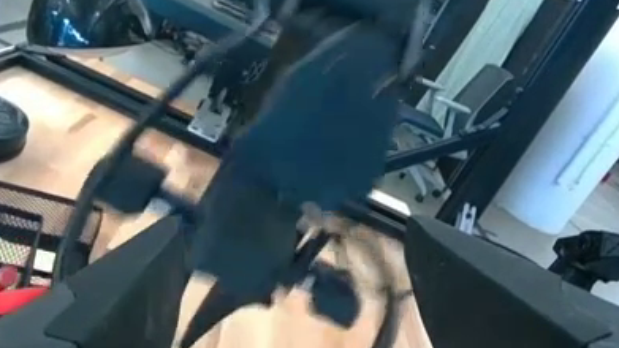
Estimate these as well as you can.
- TCP to the organizer @ [8, 223] along tool axis: 25.7 cm.
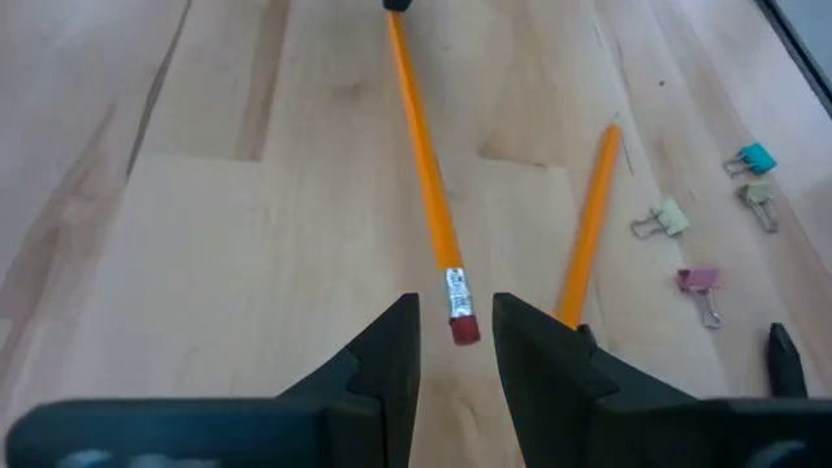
- TCP to the orange pencil @ [573, 294] along tool axis: 4.6 cm.
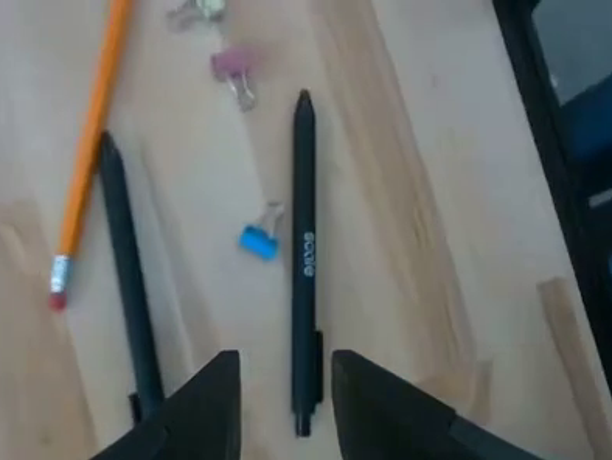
- TCP to the binder clip @ [257, 240] along tool axis: 10.5 cm.
